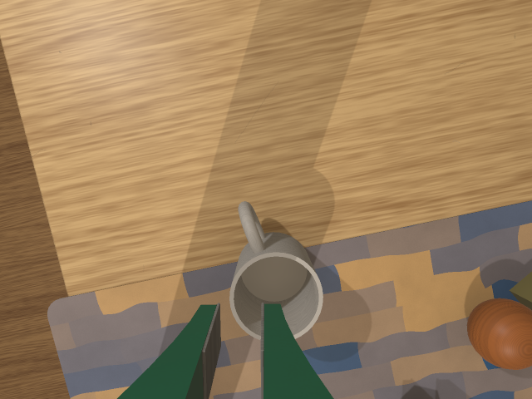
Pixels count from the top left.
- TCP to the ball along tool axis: 14 cm
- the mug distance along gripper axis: 18 cm
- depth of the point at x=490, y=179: 33 cm
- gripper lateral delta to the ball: 20 cm right
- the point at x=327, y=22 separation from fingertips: 27 cm
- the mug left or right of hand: right
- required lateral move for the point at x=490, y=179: right
